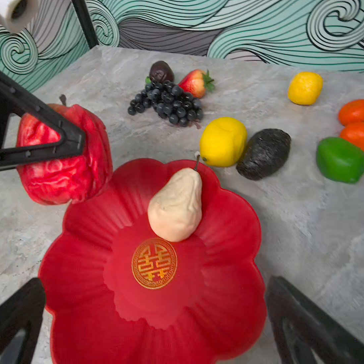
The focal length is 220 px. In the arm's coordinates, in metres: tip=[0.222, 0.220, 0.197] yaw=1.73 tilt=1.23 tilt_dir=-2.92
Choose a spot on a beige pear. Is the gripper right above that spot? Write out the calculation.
Beige pear: at (176, 206)
Where the gripper would land: (183, 344)
Gap right in the picture ~ 0.007 m (measured parallel to the ground, though from here the point appears left of the landing spot)
Gap up in the picture ~ 0.115 m
Picture right, in the arm's axes = (cos(yaw), sin(yaw)) = (cos(1.73), sin(1.73)) = (-0.159, 0.987)
Picture up, in the arm's axes = (-sin(yaw), cos(yaw)) = (-0.987, -0.159)
Move = gap right * picture right + gap up * picture up = 0.007 * (-0.159, 0.987) + 0.115 * (-0.987, -0.159) = (-0.115, -0.011) m
Target = tip + move = (0.222, 0.220) + (-0.115, -0.011) = (0.107, 0.209) m
Length of the move = sqrt((-0.115)**2 + (-0.011)**2) = 0.116 m
Lined up (within 0.02 m)? 0.116 >= 0.02, so no
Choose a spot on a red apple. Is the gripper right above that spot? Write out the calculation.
Red apple: at (65, 162)
Where the gripper would land: (183, 344)
Gap right in the picture ~ -0.055 m
Gap up in the picture ~ 0.072 m
Picture right, in the arm's axes = (cos(yaw), sin(yaw)) = (cos(1.73), sin(1.73)) = (-0.159, 0.987)
Picture up, in the arm's axes = (-sin(yaw), cos(yaw)) = (-0.987, -0.159)
Move = gap right * picture right + gap up * picture up = -0.055 * (-0.159, 0.987) + 0.072 * (-0.987, -0.159) = (-0.062, -0.066) m
Target = tip + move = (0.222, 0.220) + (-0.062, -0.066) = (0.160, 0.154) m
Length of the move = sqrt((-0.062)**2 + (-0.066)**2) = 0.091 m
Lined up (within 0.02 m)? 0.091 >= 0.02, so no
